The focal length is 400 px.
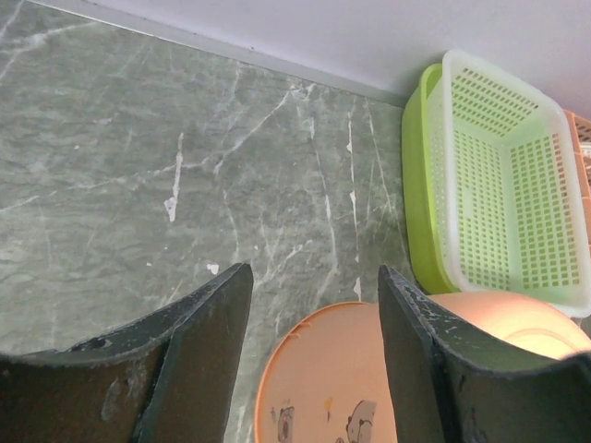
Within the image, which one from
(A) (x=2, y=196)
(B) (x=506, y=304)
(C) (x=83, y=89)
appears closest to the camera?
(B) (x=506, y=304)

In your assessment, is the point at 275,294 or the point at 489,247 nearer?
the point at 275,294

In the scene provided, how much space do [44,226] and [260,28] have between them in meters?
0.330

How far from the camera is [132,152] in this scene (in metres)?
0.434

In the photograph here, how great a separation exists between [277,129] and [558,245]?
1.454ft

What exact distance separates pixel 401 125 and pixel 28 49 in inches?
18.00

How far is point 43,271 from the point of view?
14.69 inches

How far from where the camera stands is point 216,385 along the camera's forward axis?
0.109 meters

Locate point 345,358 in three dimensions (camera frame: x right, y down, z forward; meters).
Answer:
(0.039, 0.105, 0.300)

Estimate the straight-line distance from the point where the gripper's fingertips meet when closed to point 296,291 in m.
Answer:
0.318

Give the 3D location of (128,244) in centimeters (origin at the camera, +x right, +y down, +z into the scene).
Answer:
(-16.3, 2.2, 40.7)

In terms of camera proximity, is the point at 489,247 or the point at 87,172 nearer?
the point at 87,172

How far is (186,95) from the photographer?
47.7cm

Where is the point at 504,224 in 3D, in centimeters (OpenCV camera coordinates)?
(34.2, 0.5, 62.2)

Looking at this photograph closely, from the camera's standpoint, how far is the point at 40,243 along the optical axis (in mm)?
378

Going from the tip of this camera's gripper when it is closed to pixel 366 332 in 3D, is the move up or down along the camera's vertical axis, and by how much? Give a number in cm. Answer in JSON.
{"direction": "down", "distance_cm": 7.0}

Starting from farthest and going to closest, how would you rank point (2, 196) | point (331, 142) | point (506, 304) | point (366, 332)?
1. point (331, 142)
2. point (2, 196)
3. point (366, 332)
4. point (506, 304)

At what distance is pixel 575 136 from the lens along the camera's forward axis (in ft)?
2.113

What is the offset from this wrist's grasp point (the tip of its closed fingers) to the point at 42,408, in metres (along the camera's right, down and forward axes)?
(-0.037, 0.004, -0.099)

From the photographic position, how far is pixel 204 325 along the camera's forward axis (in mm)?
97

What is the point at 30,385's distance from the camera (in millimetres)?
48

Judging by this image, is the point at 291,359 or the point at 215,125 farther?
the point at 215,125

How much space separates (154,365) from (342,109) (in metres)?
0.535

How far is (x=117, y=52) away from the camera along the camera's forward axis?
459 millimetres

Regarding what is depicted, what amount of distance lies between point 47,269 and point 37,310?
0.036 metres

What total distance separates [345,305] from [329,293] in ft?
0.096

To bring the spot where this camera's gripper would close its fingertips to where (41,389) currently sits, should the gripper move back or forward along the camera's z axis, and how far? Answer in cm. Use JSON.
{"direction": "back", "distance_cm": 10.0}
